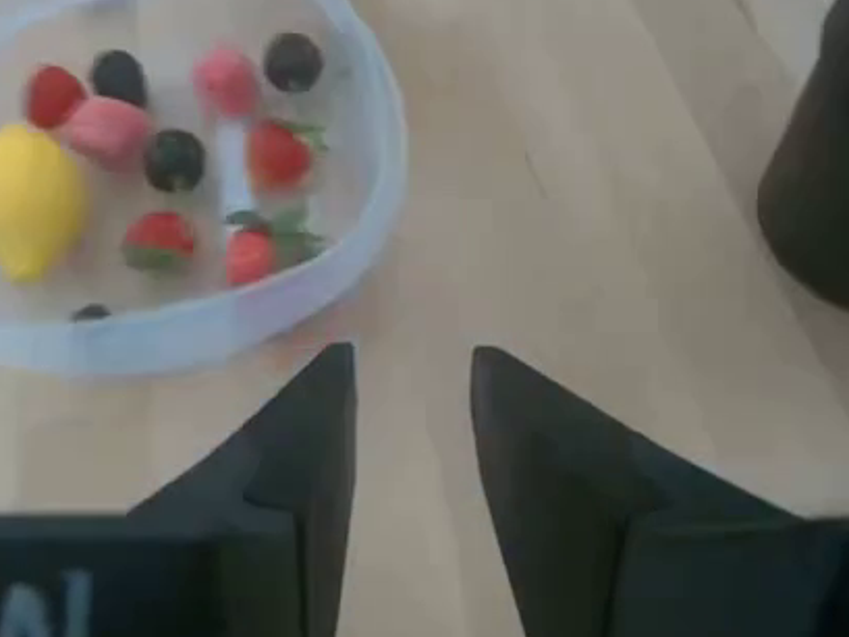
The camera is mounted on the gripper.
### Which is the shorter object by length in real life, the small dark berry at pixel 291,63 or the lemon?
small dark berry

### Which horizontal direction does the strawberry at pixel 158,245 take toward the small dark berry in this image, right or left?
right

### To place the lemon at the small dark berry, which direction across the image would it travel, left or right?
right

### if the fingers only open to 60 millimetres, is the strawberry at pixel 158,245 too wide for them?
No

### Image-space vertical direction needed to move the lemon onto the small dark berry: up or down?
up

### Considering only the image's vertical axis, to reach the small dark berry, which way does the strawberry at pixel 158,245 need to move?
up

